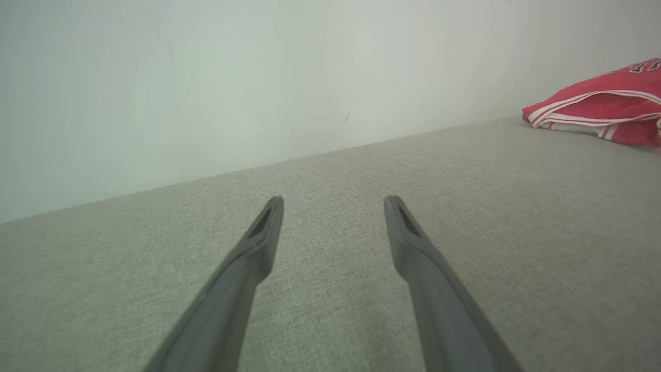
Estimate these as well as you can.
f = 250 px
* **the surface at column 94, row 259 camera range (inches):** 6.9
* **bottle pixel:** Not found.
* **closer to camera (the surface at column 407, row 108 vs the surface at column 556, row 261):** surface at column 556, row 261
